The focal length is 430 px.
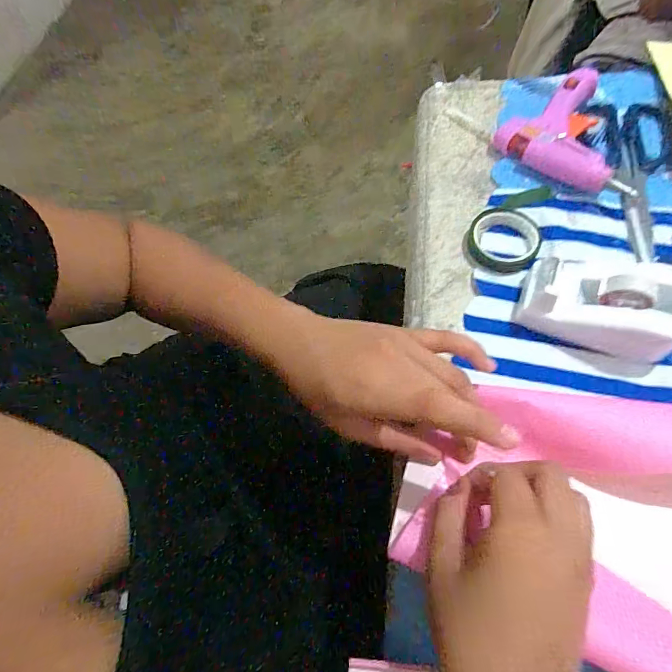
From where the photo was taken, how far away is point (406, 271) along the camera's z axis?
0.353 meters

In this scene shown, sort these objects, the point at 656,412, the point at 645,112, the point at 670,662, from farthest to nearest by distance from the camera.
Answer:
the point at 645,112 > the point at 656,412 > the point at 670,662

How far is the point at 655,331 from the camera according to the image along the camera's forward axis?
0.270 metres

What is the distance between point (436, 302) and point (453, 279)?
0.085ft

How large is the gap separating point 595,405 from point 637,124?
0.277m

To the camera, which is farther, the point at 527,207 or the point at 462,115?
the point at 462,115

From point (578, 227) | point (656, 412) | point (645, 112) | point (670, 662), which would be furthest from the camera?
point (645, 112)

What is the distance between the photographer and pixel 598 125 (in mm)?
379

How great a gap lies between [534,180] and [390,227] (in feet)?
0.422

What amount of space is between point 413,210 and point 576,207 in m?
0.134

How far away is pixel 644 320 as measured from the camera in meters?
0.273

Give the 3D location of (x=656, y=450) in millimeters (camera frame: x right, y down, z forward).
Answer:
(184, 65, 244)

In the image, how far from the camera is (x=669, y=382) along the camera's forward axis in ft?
0.950

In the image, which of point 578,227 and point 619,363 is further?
point 578,227

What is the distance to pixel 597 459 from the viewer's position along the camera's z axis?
253mm

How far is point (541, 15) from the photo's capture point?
0.793 m

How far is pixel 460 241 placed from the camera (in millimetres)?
355

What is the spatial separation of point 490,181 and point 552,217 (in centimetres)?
6.3

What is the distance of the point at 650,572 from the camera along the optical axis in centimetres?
24.1

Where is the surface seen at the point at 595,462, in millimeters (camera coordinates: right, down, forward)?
(154, 75, 253)

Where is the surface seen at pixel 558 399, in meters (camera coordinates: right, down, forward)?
(0.144, 0.041, 0.276)

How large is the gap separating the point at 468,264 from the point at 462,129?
0.524 ft
